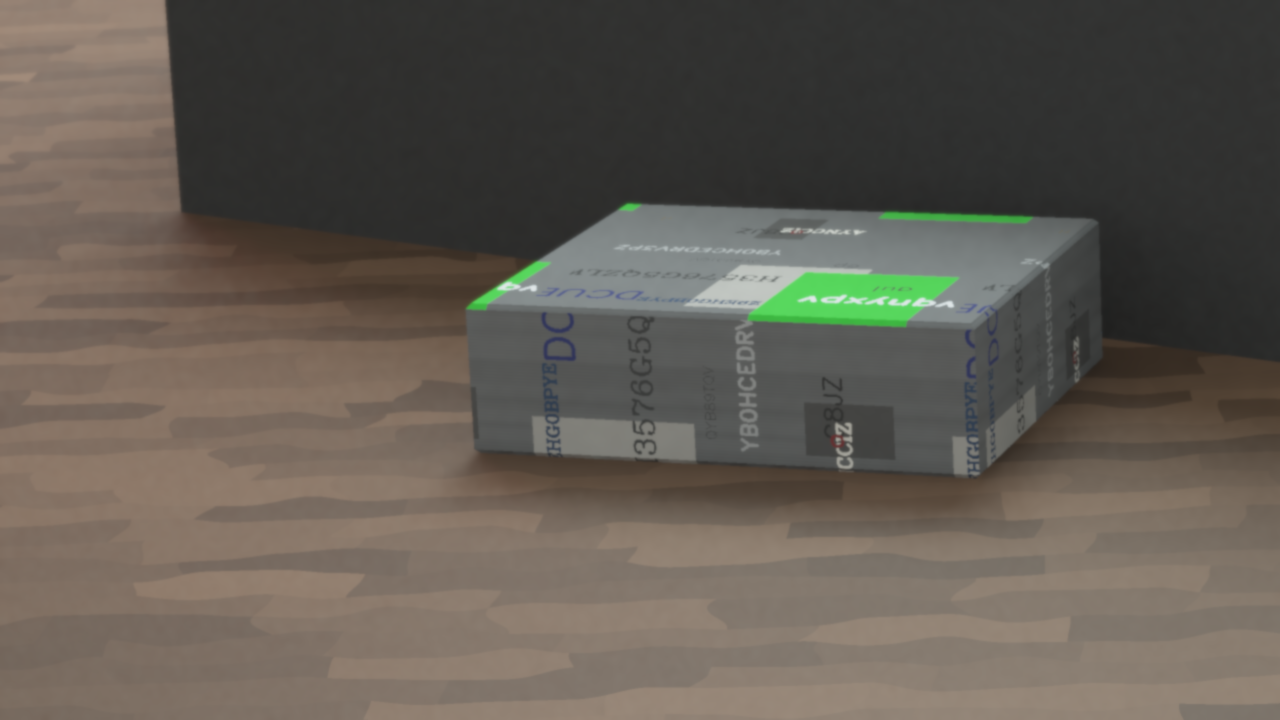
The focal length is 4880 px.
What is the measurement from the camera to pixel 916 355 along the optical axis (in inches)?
29.85

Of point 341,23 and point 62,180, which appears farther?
point 62,180

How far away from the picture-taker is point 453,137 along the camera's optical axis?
3.036 feet

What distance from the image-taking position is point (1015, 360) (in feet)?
2.55

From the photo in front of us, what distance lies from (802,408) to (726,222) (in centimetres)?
7.1

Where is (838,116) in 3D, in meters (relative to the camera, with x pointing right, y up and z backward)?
(0.035, 0.043, -0.866)

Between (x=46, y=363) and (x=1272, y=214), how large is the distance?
0.712 feet

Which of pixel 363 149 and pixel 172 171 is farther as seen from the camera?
pixel 172 171

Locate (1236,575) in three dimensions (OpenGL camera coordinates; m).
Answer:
(0.086, -0.031, -0.705)

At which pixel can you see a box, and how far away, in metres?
(788, 339), 0.765 metres

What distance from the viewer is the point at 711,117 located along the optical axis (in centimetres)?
88.5

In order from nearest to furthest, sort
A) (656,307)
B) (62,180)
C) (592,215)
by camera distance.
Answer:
(656,307) < (592,215) < (62,180)

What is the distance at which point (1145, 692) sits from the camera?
0.66 metres

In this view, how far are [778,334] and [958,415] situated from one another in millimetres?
31

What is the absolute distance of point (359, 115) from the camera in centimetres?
93.9

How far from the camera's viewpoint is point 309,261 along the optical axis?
928 millimetres

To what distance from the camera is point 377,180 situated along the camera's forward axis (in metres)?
0.94

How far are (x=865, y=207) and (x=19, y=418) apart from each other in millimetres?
155
